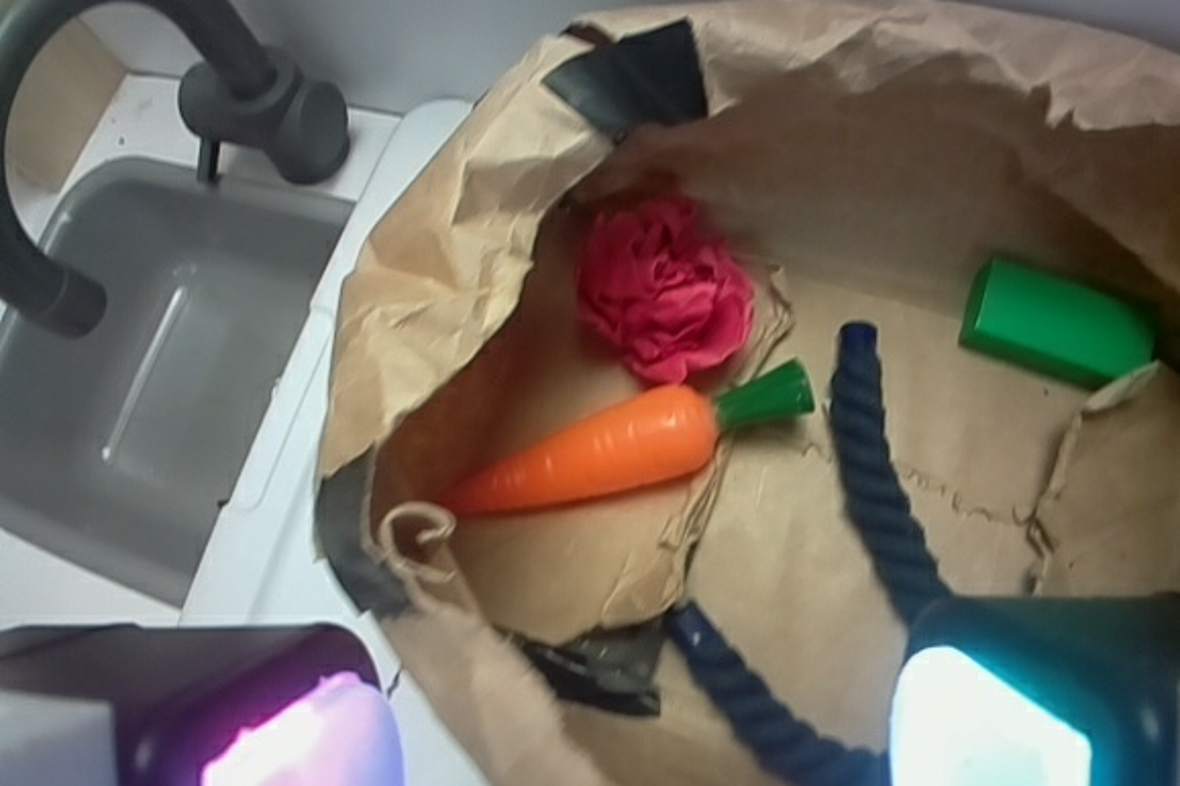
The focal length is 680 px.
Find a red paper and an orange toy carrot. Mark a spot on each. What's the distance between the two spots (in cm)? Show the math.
Red paper: at (663, 292), depth ≈ 20.2 cm
Orange toy carrot: at (602, 451), depth ≈ 21.0 cm
Difference in the image plane ≈ 5.1 cm
Depth difference = 21.0 − 20.2 = 0.8 cm
Total distance = √(difference in the image plane² + depth difference²) = √(5.1² + 0.8²) = 5.2 cm
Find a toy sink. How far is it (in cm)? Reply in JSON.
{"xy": [153, 367], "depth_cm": 33.7}
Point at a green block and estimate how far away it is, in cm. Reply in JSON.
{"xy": [1060, 324], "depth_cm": 21.8}
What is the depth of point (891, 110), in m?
0.202
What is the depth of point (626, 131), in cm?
14.8
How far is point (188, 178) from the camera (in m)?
0.309
